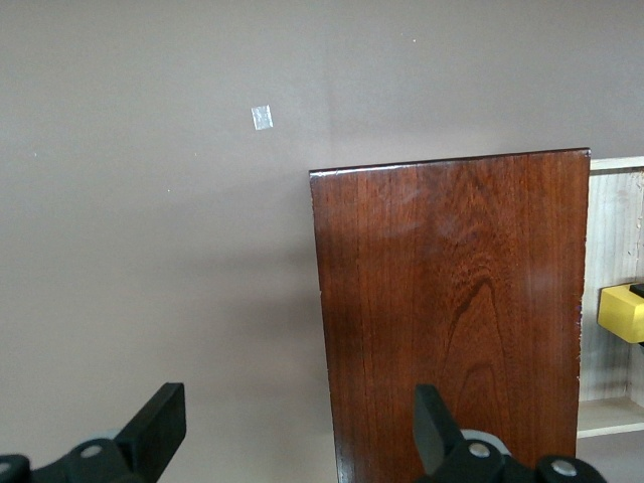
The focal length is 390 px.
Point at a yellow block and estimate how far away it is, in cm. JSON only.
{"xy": [623, 312], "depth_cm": 44.7}
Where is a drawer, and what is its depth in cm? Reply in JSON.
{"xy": [612, 201], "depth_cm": 45.9}
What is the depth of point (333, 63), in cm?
52.6
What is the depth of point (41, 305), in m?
0.575
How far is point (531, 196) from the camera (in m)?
0.357
